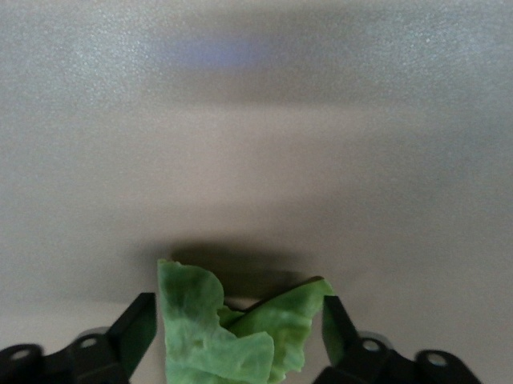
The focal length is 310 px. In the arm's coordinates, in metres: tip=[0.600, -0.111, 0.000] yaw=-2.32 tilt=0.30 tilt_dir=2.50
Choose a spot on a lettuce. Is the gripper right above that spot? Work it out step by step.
Lettuce: at (218, 344)
Going straight down, the gripper lands at: (239, 312)
Offset right in the image: about -0.009 m
Offset up in the image: about 0.004 m
Image right, in the arm's axes = (cos(yaw), sin(yaw)) = (cos(-2.32), sin(-2.32)) = (-0.681, -0.732)
Image up, in the arm's axes = (-sin(yaw), cos(yaw)) = (0.732, -0.681)
Move = offset right * image right + offset up * image up = -0.009 * (-0.681, -0.732) + 0.004 * (0.732, -0.681) = (0.009, 0.004) m
New position = tip + move = (0.600, -0.111) + (0.009, 0.004) = (0.609, -0.107) m
Distance to move = sqrt(0.009^2 + 0.004^2) = 0.010 m
Lined up (within 0.02 m)? 0.010 < 0.02, so yes
